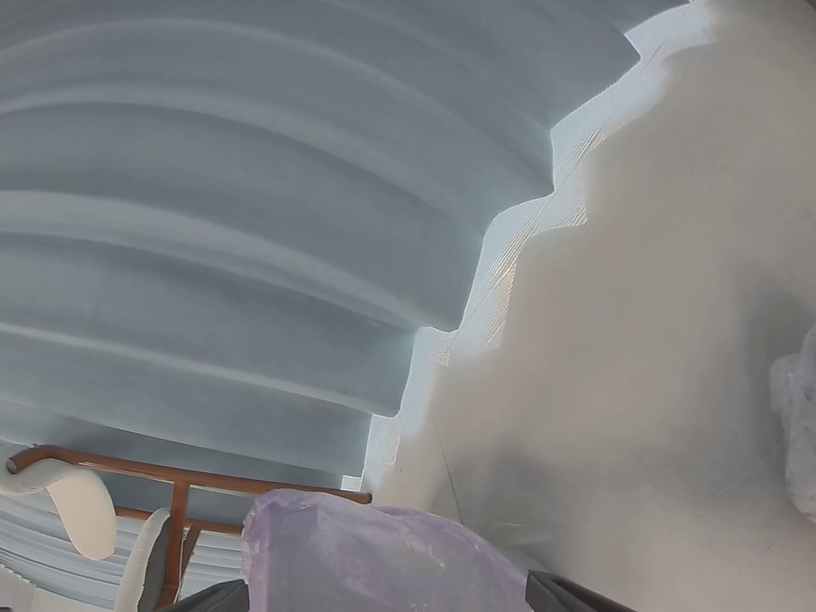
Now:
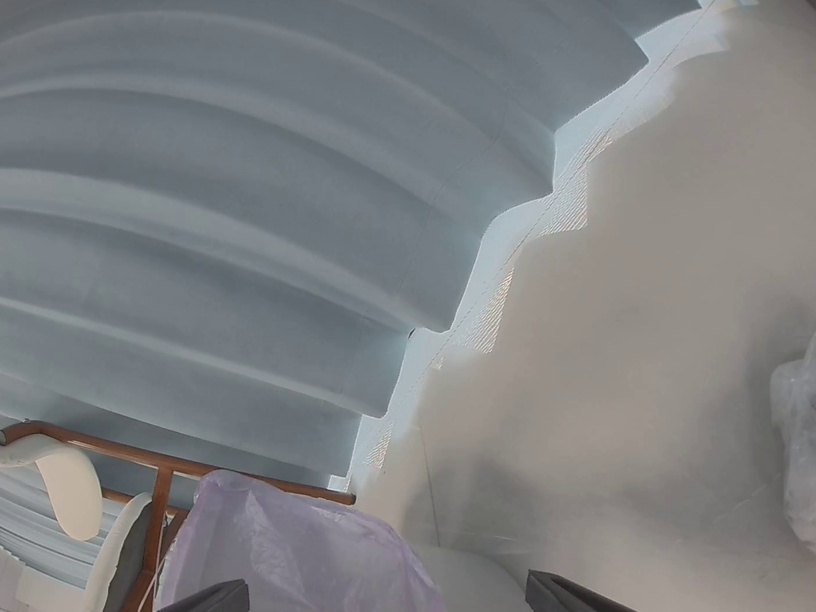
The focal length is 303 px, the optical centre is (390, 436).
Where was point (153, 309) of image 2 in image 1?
[160, 324]
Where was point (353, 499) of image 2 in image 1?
[369, 498]
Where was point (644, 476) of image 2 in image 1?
[658, 460]
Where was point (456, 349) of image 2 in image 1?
[464, 346]
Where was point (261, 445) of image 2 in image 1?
[275, 451]
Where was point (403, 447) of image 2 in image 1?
[417, 444]
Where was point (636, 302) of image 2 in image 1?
[641, 298]
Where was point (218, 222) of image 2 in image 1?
[224, 234]
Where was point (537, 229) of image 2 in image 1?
[537, 226]
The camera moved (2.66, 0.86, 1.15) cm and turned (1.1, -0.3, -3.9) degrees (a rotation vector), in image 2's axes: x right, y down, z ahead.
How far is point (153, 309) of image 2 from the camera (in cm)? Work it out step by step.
Same point in image 1: (160, 324)
Lens distortion: too large to triangulate
Estimated depth ≈ 36.0 cm
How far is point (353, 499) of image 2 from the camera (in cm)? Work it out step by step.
Same point in image 1: (369, 498)
Lens distortion: small
Without the rotation = (369, 498) rotated by (-1.1, 0.3, 3.9) degrees = (366, 503)
Disparity in x = 366 − 353 = 13 px
Pixels from centre = 366 − 390 = -24 px
Depth = (focal length × move right − pixels from centre × move ahead) ÷ disparity = (303 × 2.66 − (-24) × 1.15) ÷ 13 = (805.98 − (-27.6)) ÷ 13 = 833.58 ÷ 13 = 64.1 cm
